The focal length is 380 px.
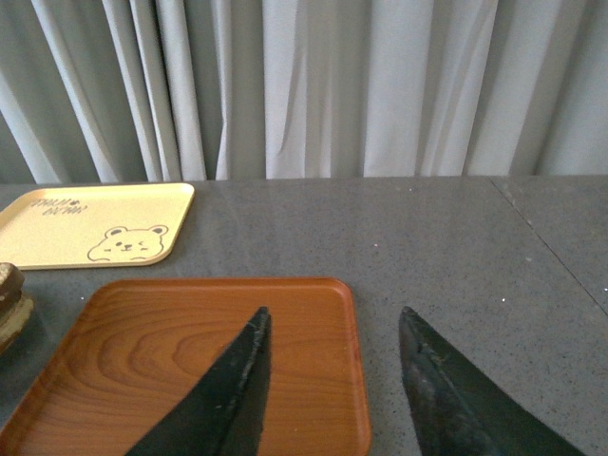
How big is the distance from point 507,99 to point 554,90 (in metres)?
0.097

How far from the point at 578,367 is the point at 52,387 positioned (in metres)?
0.506

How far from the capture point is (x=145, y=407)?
33.8 cm

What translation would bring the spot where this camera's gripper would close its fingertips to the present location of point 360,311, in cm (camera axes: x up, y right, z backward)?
(-6.7, 5.6, -33.2)

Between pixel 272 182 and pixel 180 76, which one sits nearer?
pixel 180 76

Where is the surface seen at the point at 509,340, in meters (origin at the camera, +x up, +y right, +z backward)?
(-0.113, 0.215, -0.394)

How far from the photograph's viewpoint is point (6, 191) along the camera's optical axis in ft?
2.284

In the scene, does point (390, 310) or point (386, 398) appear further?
point (390, 310)

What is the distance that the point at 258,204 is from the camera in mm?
636

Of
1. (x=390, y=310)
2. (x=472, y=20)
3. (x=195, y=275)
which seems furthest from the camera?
(x=472, y=20)

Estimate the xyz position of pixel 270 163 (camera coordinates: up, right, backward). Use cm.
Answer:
(12.5, -6.2, -68.7)

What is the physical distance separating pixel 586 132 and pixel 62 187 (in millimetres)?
940

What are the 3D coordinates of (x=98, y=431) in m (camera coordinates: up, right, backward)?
(-0.170, -0.176, -0.320)

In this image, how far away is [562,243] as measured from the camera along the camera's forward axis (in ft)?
1.750

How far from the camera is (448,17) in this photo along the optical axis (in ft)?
1.802

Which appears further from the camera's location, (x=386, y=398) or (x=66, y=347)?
(x=66, y=347)

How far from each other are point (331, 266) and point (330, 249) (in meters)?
0.037

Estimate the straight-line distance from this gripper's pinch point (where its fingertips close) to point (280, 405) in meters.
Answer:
0.272

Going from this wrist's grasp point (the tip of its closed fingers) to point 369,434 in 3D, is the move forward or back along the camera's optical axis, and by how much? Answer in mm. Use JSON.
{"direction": "forward", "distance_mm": 208}

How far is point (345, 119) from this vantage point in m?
0.661

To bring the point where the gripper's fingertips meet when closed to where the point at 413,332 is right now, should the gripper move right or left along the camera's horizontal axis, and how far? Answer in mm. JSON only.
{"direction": "right", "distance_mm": 18}

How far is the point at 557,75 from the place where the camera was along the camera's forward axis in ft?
2.038

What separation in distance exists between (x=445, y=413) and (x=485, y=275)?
1.493 feet

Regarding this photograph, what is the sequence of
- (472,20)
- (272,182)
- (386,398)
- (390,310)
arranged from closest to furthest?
(386,398) → (390,310) → (472,20) → (272,182)

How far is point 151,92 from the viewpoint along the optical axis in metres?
0.613

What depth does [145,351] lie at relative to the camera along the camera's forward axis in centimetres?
38.9

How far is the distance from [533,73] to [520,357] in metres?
0.454
